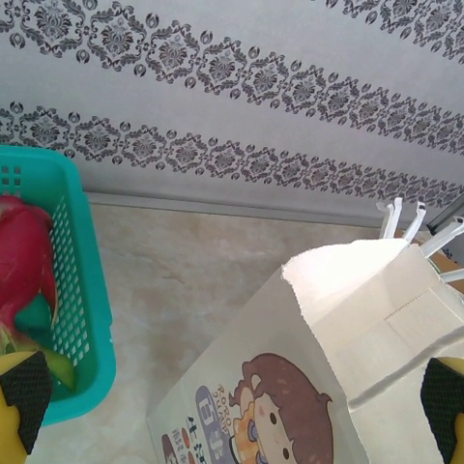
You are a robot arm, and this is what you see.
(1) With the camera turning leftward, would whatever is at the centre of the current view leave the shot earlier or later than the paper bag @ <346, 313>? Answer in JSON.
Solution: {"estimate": "later"}
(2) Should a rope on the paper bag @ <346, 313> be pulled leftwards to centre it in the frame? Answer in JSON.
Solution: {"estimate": "yes"}
